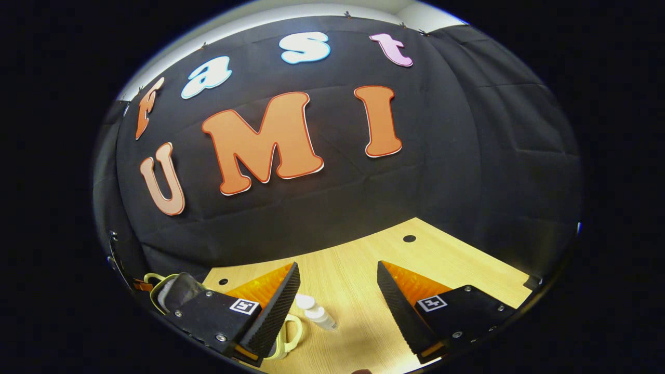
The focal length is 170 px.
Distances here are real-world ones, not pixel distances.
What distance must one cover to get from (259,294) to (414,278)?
0.370 ft

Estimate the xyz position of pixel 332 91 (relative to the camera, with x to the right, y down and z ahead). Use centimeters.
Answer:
(-0.2, -38.2, 46.5)

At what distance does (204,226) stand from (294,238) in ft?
1.271

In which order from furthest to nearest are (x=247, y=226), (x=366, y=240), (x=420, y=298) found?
(x=366, y=240) → (x=247, y=226) → (x=420, y=298)

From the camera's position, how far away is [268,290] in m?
0.091

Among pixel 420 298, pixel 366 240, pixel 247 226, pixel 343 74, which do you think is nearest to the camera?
pixel 420 298

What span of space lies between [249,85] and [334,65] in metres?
0.304

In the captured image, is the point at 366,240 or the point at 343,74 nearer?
the point at 343,74

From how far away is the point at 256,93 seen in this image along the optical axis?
1.298ft

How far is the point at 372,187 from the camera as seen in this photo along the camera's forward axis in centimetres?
64.3

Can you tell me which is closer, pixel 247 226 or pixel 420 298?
pixel 420 298

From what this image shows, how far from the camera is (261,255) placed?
2.069 ft

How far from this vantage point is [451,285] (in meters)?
0.322

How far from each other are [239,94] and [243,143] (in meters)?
0.191

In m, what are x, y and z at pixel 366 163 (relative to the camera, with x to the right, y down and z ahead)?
(0.120, -0.118, 0.596)

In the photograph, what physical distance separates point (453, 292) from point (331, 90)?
2.001ft

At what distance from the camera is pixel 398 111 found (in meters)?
0.564

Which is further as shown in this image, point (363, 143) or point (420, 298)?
point (363, 143)

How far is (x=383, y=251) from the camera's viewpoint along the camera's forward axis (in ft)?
1.983

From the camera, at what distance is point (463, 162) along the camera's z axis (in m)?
0.614

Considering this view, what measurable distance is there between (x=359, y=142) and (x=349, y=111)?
0.422 ft

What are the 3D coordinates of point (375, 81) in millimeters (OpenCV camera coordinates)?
(163, -477, 493)

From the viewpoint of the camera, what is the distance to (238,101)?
388 millimetres
